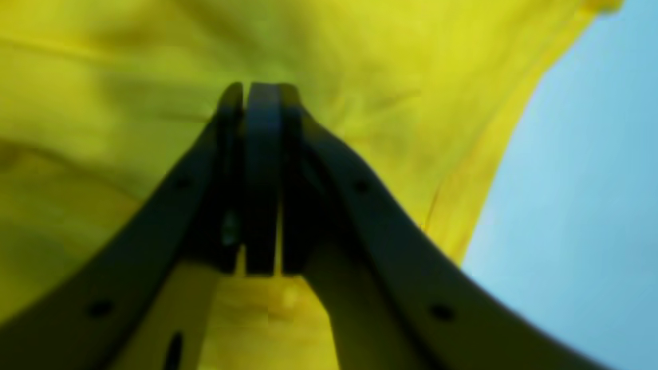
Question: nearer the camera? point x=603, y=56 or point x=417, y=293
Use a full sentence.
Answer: In the comparison between point x=603, y=56 and point x=417, y=293, the closer to the camera is point x=417, y=293.

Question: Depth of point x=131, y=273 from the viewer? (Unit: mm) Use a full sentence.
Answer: Point x=131, y=273 lies at roughly 61mm from the camera.

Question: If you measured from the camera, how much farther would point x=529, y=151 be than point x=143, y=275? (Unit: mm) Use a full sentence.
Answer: Point x=529, y=151 is more remote from the camera than point x=143, y=275 by 112mm.

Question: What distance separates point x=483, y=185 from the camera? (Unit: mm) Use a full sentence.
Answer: Along the camera's viewing axis, point x=483, y=185 is 171mm out.

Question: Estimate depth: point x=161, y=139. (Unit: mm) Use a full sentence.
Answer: Point x=161, y=139 sits 142mm from the camera.

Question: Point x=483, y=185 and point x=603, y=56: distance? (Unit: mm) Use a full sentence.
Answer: The actual distance between point x=483, y=185 and point x=603, y=56 is close to 61mm.

